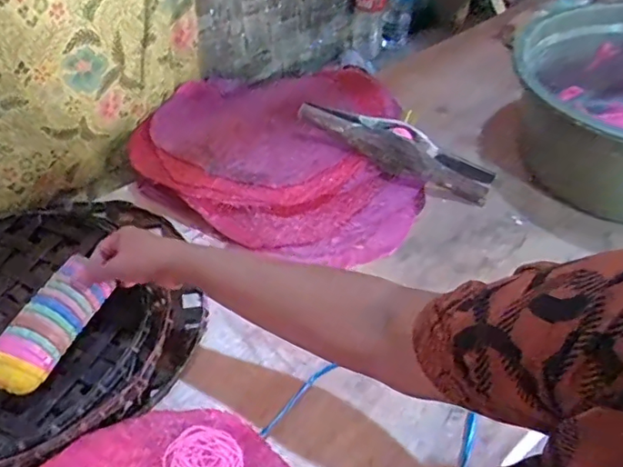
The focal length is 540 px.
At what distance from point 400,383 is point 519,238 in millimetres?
429

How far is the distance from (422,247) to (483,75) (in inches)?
22.79

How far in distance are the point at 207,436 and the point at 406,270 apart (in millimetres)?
356

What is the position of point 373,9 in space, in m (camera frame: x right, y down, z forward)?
(0.146, -0.532, 1.292)

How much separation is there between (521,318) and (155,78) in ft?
2.538

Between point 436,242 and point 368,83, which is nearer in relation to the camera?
point 436,242

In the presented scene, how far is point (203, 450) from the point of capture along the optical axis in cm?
55.3

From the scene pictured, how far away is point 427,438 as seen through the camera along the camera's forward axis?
59.4 centimetres

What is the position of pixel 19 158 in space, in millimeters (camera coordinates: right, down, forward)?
(-438, -113, 787)

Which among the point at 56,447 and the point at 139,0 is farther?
the point at 139,0

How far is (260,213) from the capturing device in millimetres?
800

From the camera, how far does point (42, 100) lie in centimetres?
77.2

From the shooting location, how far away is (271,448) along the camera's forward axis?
22.56 inches

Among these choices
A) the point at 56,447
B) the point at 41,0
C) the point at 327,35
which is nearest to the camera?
the point at 56,447

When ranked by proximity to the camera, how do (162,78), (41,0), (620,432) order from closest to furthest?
(620,432) → (41,0) → (162,78)

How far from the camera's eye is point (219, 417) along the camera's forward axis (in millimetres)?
575

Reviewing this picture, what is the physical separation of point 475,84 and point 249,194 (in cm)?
65.0

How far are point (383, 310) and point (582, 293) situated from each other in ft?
0.699

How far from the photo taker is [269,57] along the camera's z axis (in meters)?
1.209

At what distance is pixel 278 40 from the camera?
1203mm

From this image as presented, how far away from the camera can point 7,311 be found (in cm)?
64.5

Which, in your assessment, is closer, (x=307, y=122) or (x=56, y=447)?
(x=56, y=447)

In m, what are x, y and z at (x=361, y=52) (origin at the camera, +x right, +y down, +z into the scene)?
(0.118, -0.433, 1.298)
